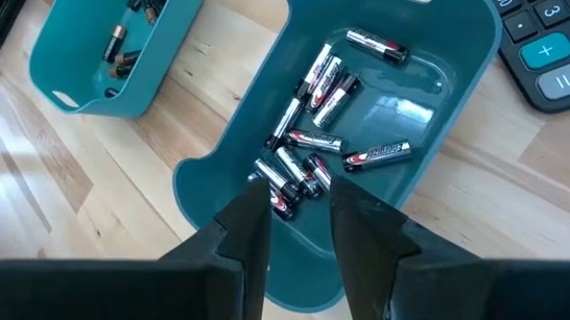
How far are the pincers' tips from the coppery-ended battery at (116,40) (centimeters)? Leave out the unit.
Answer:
39.9
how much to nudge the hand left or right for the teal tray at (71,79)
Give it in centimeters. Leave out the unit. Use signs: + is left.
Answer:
25.1
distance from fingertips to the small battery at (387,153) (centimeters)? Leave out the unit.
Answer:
15.1
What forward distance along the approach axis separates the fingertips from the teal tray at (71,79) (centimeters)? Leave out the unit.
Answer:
31.5
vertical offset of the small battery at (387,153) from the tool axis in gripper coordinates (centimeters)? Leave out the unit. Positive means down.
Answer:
3.9
